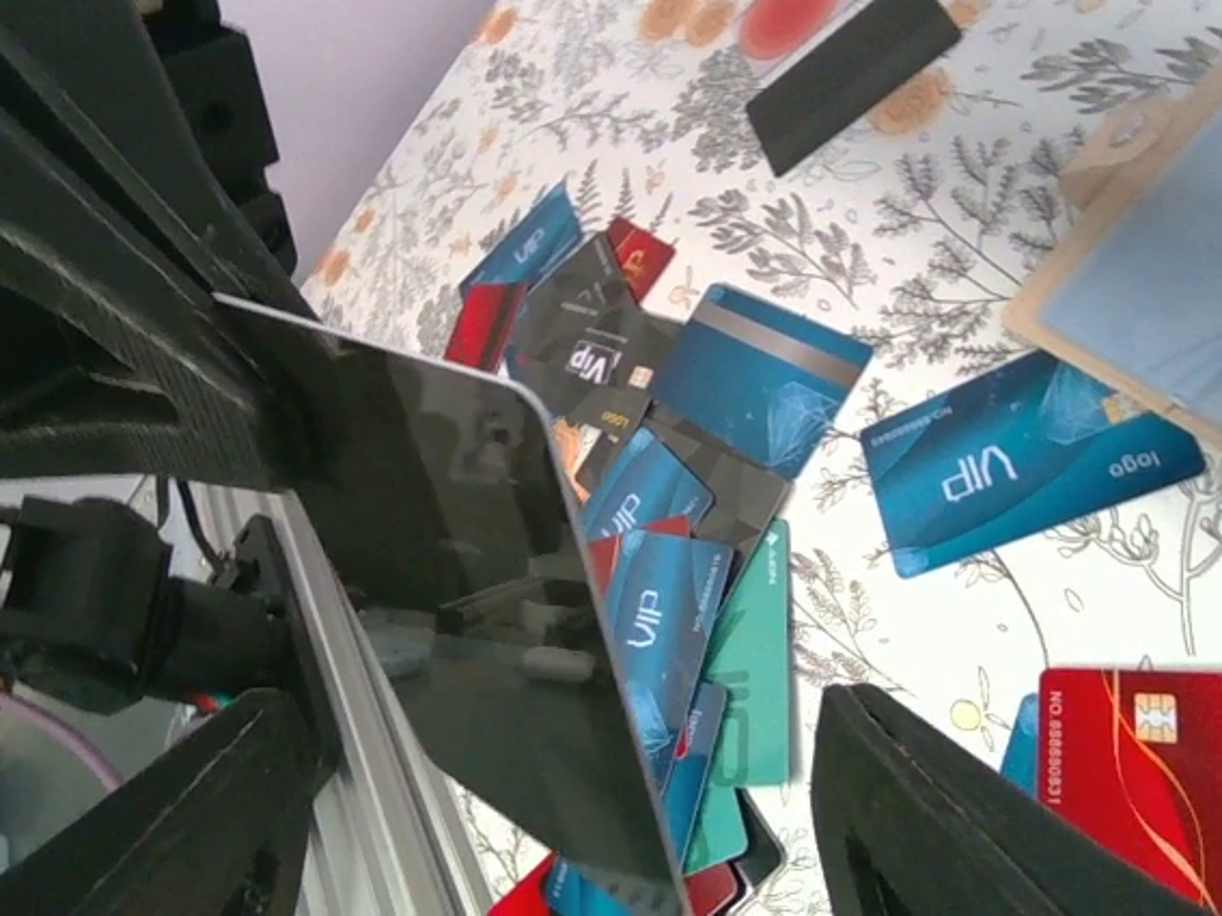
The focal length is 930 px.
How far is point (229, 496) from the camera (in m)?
0.625
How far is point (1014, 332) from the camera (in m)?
0.283
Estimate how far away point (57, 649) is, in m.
0.403
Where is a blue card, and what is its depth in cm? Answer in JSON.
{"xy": [1029, 447], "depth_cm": 26.5}
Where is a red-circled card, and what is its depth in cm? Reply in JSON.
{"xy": [1175, 753], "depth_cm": 20.9}
